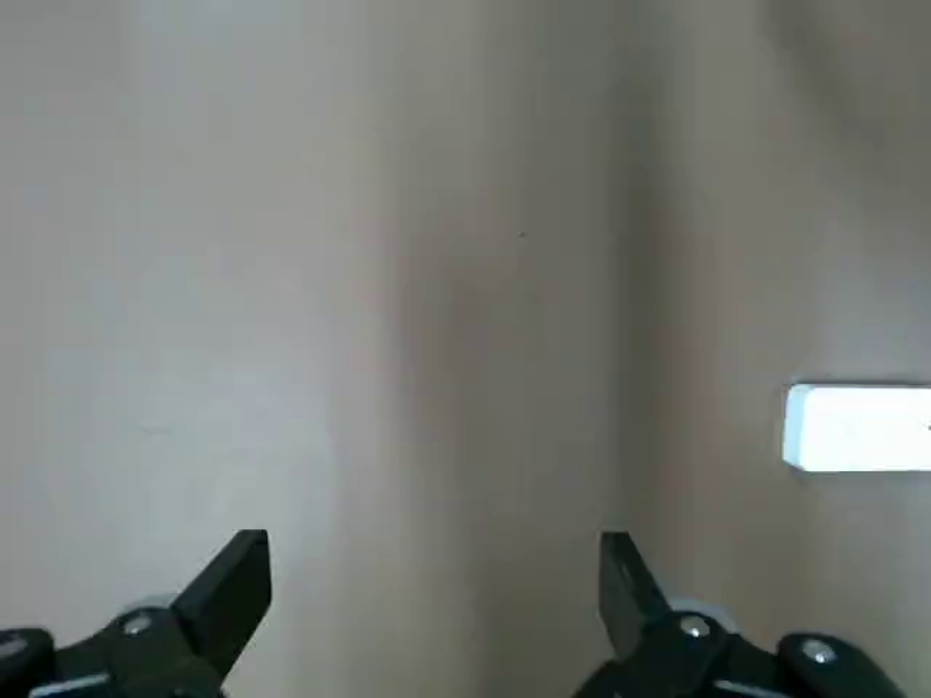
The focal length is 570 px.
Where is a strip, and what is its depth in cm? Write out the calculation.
Pixel: (858, 428)
Opposite edges: (856, 381), (856, 471)
Apparent size = 471 − 381 = 90 px
Real size ≈ 9.4 cm
Distance = focal length × real size ÷ apparent size = 570 × 9.4 ÷ 90 = 59.5 cm
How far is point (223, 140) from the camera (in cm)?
47.6
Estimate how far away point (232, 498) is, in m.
0.51
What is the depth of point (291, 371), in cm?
50.4
